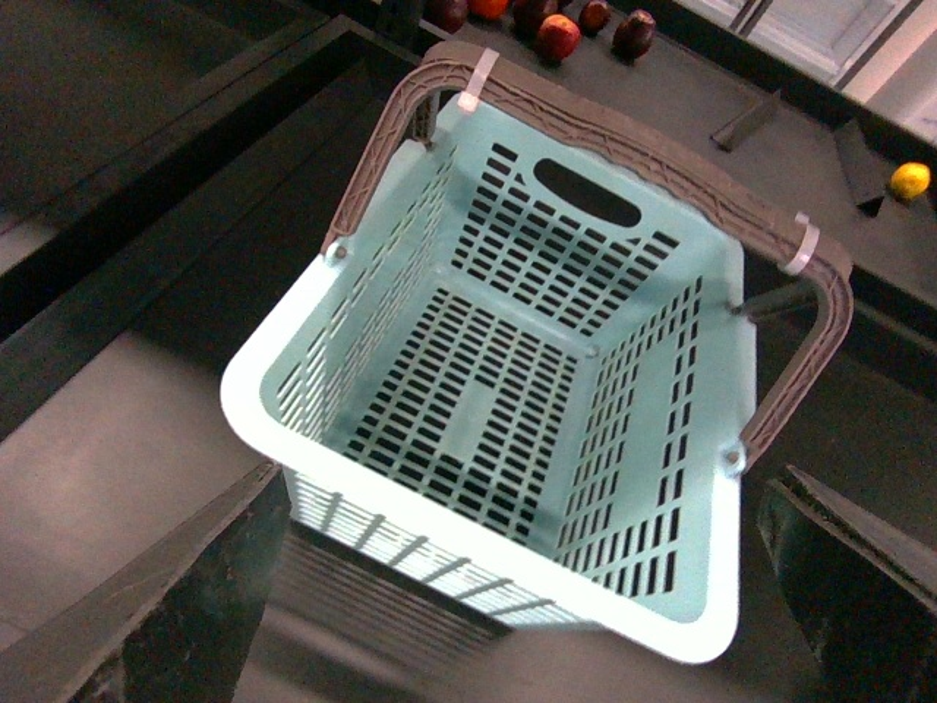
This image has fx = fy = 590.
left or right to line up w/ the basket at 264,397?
Left.
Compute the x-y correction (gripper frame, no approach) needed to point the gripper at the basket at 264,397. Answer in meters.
Left by 0.110 metres, then down by 0.094 metres.
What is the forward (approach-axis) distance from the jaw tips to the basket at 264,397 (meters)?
Around 0.165 metres.
